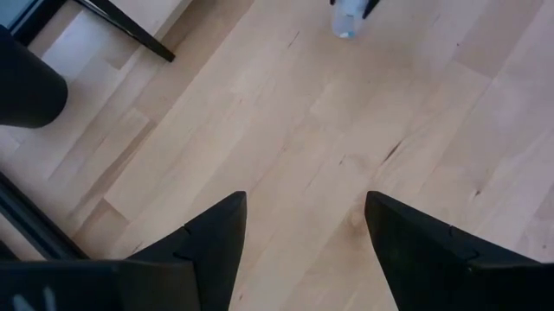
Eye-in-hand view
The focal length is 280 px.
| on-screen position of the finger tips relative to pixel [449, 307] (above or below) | above |
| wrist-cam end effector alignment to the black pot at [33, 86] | 11 in left / 1 in up |
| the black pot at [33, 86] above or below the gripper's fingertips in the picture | above |
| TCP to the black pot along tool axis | 9 in |
